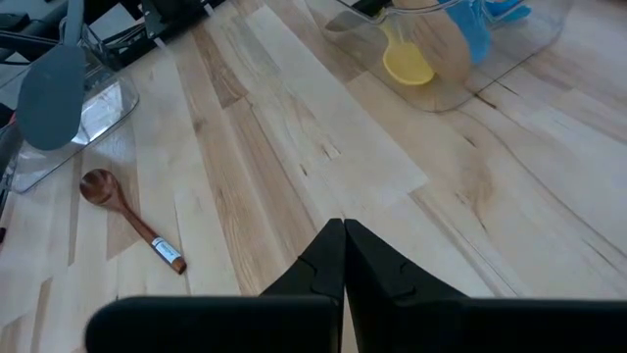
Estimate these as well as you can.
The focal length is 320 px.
From the camera's viewpoint, the closer of the point at [255, 288] and the point at [367, 65] is the point at [255, 288].
Along the camera's viewing axis, the point at [211, 85] is 44.0 centimeters out.
The point at [523, 261] has a depth from the camera of 19.7 centimeters.
The photo places the point at [101, 188] at a depth of 38.2 centimeters.
The range from the camera to the point at [265, 146] is 33.6 centimeters.
The distance separating the point at [101, 188] and the point at [211, 85] is roughly 19.0 centimeters.
The estimated depth of the point at [437, 101] from the camera is 28.6 centimeters.
